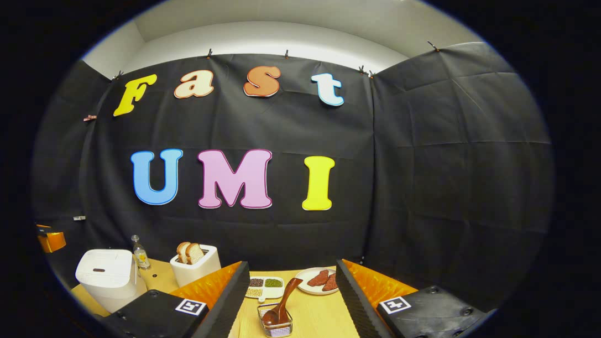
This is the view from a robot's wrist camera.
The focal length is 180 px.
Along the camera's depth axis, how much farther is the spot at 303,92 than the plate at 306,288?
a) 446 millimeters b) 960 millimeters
a
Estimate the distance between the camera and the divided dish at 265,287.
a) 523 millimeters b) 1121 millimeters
a
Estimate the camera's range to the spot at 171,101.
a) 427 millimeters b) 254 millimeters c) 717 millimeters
c
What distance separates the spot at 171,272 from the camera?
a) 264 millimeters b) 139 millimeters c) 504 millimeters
c
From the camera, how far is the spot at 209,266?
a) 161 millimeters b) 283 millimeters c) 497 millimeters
c
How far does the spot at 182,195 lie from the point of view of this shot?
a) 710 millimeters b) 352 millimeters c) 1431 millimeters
a
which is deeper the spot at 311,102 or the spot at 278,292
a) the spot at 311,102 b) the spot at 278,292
a
